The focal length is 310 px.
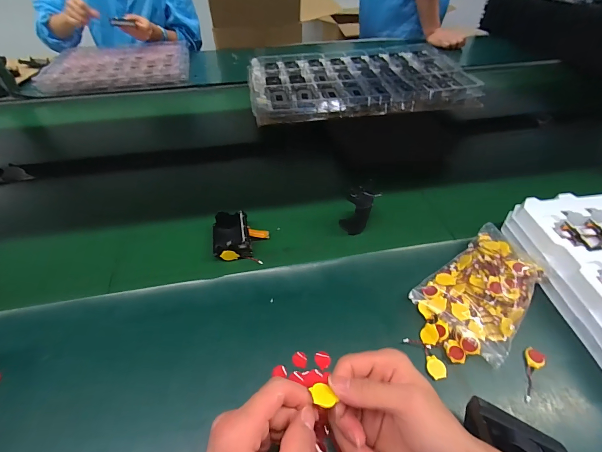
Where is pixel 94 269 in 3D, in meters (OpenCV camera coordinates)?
(-0.291, 0.062, 0.435)

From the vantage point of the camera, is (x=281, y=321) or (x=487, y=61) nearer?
(x=281, y=321)

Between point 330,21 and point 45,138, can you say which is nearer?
point 45,138

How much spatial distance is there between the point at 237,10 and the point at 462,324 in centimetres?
111.1

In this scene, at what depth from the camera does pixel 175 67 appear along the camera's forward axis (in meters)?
0.850

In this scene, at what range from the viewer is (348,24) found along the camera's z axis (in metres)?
1.815

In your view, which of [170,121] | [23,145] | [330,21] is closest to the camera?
[23,145]

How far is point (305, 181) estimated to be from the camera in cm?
59.8

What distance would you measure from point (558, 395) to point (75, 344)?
20.81 inches

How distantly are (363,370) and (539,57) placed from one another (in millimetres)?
1435

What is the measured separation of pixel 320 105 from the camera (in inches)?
25.56

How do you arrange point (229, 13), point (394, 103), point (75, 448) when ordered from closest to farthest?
point (75, 448) → point (394, 103) → point (229, 13)

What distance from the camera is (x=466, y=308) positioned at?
0.368 metres

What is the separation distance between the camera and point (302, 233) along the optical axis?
48.1 cm

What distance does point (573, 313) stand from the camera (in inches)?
14.57

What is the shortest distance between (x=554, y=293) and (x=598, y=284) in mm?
46

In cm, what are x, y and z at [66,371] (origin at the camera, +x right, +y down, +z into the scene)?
(-25.2, 15.6, 33.1)

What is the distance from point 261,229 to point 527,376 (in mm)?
372

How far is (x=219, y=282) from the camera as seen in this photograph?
0.390 m

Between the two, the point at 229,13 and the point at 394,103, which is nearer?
the point at 394,103

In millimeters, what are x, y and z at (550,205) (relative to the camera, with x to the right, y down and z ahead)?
(353, -29, 436)

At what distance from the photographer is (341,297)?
38.8cm

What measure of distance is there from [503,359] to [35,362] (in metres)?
0.517
